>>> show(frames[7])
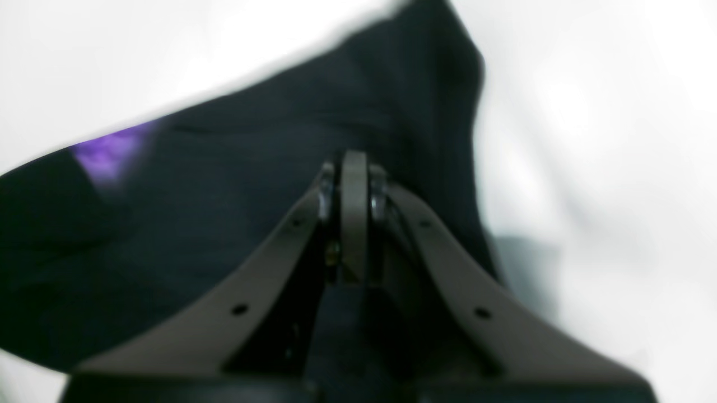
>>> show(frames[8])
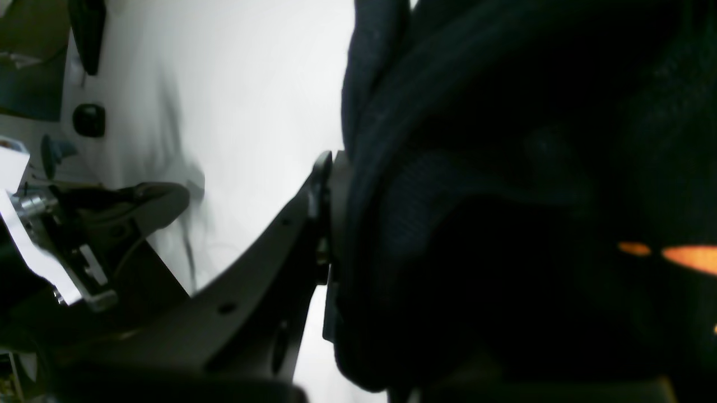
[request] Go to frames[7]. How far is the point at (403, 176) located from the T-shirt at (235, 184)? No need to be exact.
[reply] 100 mm
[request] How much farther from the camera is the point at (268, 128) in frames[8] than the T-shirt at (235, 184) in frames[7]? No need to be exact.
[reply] 66 mm
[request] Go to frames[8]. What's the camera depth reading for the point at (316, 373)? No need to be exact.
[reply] 218 mm
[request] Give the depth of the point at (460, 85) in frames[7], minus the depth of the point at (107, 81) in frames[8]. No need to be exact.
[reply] -408 mm
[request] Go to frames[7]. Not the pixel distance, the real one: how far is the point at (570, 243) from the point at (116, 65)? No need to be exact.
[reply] 298 mm
